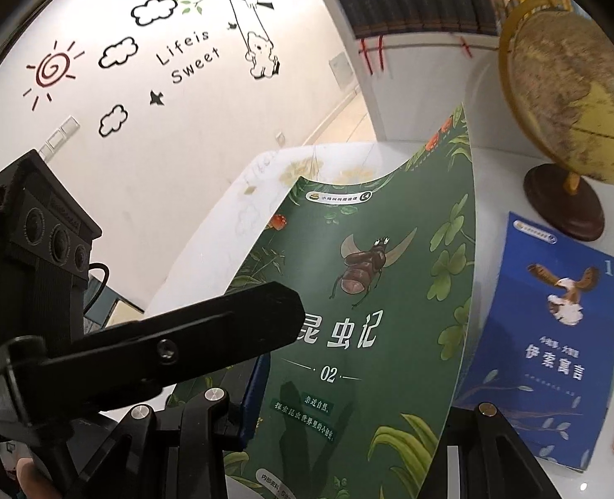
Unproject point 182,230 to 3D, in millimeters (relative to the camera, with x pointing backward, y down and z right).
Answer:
(-1264, -115, -668)

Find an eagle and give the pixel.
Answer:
[566,309]

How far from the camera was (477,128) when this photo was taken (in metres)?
0.298

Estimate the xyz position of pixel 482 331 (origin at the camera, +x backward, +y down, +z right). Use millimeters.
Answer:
(-169, 64, 147)

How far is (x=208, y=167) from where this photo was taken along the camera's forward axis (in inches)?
52.73

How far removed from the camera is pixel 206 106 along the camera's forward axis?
1241mm

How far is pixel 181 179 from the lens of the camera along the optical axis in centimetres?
121.1

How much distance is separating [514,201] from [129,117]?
1413mm

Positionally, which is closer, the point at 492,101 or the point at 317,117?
the point at 492,101

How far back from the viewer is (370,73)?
12.43 inches

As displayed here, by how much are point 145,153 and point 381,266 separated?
4.326 ft

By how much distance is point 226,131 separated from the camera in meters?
1.394

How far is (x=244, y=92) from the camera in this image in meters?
1.438

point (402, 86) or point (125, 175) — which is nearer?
point (402, 86)

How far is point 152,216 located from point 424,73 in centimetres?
125.7

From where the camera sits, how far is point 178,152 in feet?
3.826

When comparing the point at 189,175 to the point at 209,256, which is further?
the point at 189,175

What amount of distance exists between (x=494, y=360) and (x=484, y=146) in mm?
330
